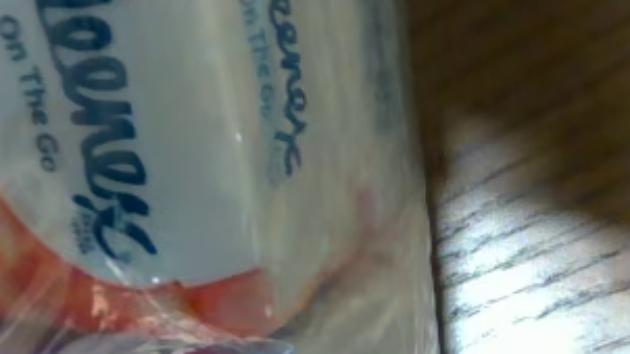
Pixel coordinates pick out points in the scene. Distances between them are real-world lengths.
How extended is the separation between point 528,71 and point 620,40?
1.4cm

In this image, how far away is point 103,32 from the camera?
6.1cm

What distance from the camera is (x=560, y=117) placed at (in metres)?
0.11

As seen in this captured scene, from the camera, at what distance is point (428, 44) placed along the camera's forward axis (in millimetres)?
107

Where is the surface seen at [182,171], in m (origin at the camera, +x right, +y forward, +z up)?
(-0.013, 0.065, 0.000)

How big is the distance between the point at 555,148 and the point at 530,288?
25mm

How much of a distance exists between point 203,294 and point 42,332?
19 millimetres

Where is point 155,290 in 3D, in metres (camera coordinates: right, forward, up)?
(-0.016, 0.069, -0.012)

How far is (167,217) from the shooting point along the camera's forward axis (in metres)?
0.07

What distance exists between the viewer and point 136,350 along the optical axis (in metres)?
0.07

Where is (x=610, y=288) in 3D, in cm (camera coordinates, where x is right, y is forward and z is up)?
(5.0, 11.2, -1.9)

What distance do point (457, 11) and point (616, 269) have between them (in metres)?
0.05

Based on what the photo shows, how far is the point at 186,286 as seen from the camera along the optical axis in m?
0.07

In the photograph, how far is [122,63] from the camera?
6.1 cm

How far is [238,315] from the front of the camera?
70 millimetres

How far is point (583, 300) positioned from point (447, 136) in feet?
0.12

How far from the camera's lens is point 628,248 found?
0.11 meters
